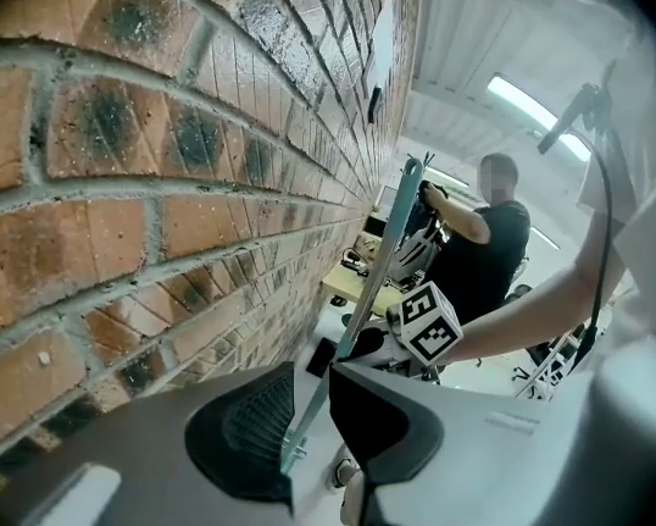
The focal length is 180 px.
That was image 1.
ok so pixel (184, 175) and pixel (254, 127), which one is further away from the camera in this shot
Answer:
Pixel (254, 127)
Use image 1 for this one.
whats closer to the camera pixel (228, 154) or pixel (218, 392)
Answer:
Pixel (218, 392)
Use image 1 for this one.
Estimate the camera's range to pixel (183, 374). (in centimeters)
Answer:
15.0 centimetres
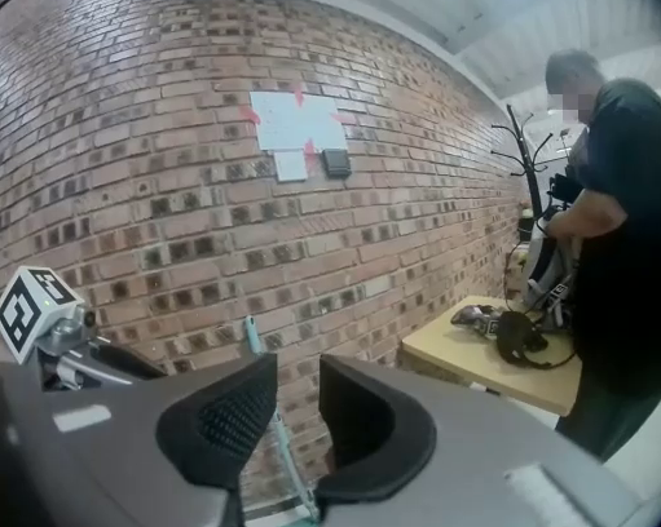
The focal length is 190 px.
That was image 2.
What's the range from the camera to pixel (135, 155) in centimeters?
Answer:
31.7 centimetres
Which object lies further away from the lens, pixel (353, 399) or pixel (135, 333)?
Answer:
Pixel (135, 333)
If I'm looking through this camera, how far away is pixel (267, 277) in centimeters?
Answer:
50.7 centimetres
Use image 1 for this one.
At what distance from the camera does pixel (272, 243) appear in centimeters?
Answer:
26.3 centimetres
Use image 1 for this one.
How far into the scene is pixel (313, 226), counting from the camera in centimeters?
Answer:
42.3 centimetres
